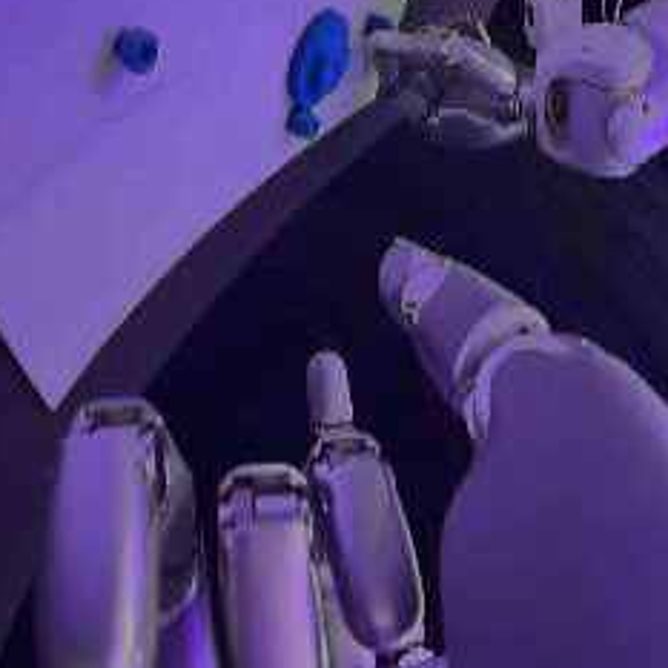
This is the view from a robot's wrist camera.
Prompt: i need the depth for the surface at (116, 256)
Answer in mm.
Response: About 209 millimetres.

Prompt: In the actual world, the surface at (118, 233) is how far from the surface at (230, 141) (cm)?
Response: Roughly 9.1 centimetres in a straight line.

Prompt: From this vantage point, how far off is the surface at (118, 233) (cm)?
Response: The camera is 20.3 centimetres from the surface at (118, 233).

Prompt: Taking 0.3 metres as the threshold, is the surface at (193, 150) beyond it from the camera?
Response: Nope

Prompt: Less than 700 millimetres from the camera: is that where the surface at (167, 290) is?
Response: Yep

